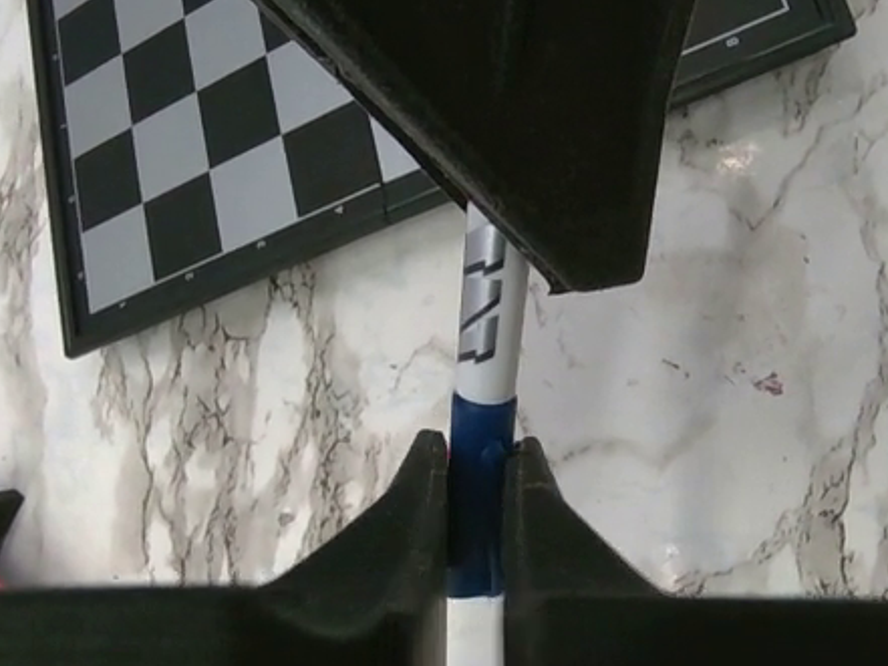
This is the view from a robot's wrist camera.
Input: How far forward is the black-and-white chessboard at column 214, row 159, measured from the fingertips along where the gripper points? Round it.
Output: 18 cm
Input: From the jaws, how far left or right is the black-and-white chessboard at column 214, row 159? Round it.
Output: left: 11 cm
